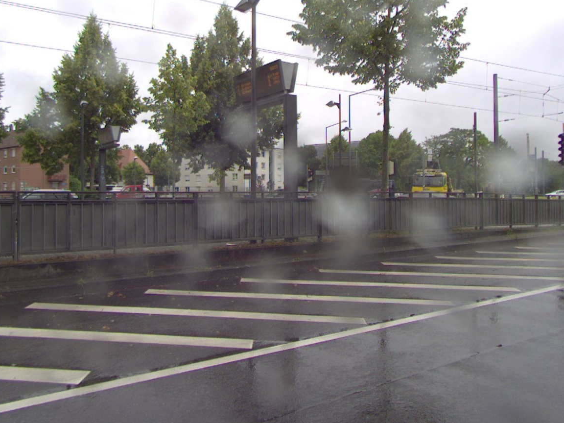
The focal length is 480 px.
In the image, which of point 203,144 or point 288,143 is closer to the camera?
point 288,143

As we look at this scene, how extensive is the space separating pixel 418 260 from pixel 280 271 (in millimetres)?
2758

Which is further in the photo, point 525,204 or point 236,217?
point 525,204

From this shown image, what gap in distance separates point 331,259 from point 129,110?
26.4 m

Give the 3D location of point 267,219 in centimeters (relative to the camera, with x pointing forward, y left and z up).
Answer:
(910, 30, -14)

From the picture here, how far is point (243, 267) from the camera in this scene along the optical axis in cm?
804

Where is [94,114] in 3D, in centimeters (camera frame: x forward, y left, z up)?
(2792, 1142, 565)

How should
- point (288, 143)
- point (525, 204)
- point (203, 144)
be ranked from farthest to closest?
point (203, 144), point (525, 204), point (288, 143)

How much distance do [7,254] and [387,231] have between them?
313 inches

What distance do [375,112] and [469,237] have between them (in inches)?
155

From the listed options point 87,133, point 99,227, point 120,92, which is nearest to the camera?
point 99,227

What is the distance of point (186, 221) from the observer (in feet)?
26.1

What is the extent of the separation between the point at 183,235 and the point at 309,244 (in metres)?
2.72

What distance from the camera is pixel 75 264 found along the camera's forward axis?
21.9 feet

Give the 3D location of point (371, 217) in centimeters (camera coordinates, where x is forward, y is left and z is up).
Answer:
(1089, -192, -11)

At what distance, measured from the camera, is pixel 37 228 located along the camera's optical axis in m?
6.55

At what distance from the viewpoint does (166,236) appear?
7.80m

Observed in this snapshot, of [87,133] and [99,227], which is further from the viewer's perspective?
[87,133]

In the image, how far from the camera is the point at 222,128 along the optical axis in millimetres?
35038

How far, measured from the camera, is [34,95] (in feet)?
92.2

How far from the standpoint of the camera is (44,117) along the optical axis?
90.8ft

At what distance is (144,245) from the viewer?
7.66 m

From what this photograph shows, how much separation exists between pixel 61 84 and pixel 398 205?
2337 cm
